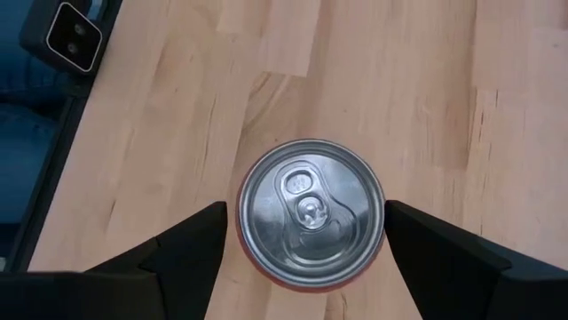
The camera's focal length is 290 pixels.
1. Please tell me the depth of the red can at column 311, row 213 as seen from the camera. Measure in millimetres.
about 103 mm
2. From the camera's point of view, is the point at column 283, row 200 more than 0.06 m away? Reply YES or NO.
YES
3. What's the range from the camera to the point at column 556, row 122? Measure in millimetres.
about 229 mm
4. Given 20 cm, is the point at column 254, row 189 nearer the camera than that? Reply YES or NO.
YES
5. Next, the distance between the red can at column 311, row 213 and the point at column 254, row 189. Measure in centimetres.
about 2.3 cm
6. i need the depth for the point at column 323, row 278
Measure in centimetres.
about 9.8 cm
